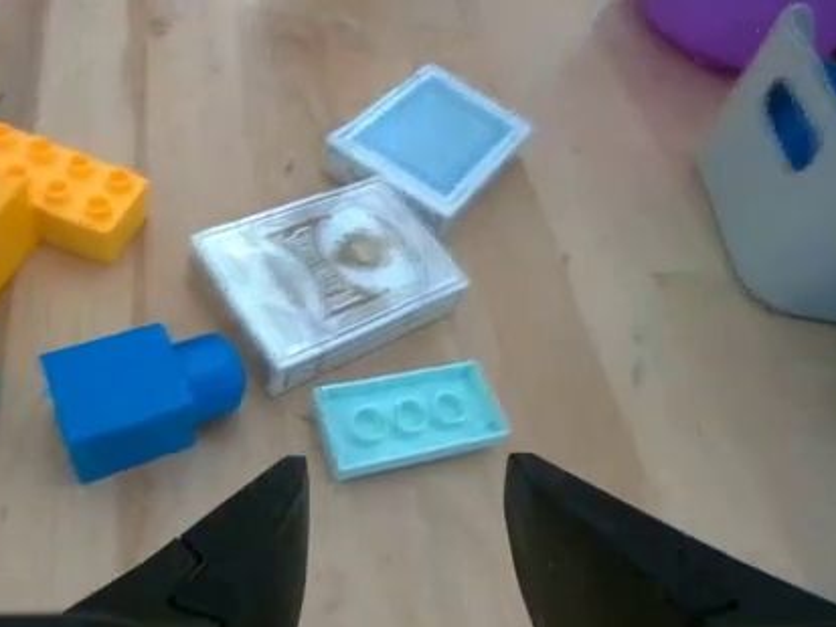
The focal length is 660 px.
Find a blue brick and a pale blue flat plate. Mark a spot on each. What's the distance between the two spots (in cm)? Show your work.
Blue brick: at (138, 397), depth ≈ 19.2 cm
Pale blue flat plate: at (411, 417), depth ≈ 23.4 cm
Gap in the image plane ≈ 8.5 cm
Depth gap = 23.4 - 19.2 = 4.2 cm
Straight-line distance = sqrt(gap in the image plane^2 + depth gap^2) = sqrt(8.5^2 + 4.2^2) = 9.5 cm
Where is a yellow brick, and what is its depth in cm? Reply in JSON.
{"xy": [5, 203], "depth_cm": 21.9}
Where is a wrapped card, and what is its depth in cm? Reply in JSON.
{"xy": [326, 274], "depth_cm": 24.7}
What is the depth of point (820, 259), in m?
0.286
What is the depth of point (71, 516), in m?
0.200
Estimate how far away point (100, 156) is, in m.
0.278
